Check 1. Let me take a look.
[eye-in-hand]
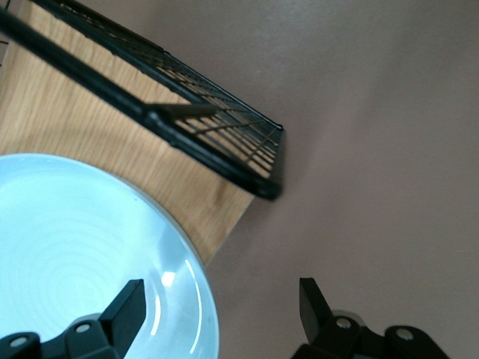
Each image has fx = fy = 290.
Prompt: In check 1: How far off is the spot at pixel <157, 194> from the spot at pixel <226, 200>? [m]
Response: That's roughly 0.037m.

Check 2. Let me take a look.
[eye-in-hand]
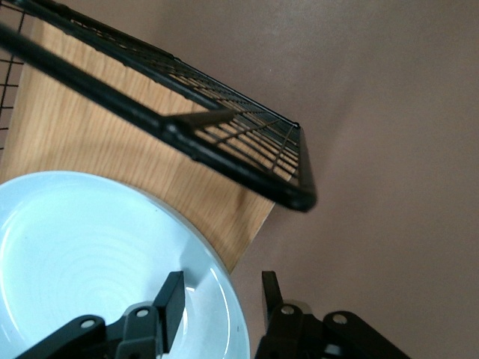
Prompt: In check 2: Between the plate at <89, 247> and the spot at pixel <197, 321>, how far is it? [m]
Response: About 0.073m.

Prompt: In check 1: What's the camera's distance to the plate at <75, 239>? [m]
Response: Roughly 0.164m.

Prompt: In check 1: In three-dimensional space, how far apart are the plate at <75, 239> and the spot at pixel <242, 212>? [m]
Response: My estimate is 0.097m.

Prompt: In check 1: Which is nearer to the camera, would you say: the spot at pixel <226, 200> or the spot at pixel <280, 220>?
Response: That would be the spot at pixel <226, 200>.

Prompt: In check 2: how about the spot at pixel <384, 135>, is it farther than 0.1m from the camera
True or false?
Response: true

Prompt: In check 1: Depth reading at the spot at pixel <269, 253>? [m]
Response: The depth is 0.325m.

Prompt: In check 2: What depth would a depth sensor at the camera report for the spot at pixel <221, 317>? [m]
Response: It's 0.155m away.

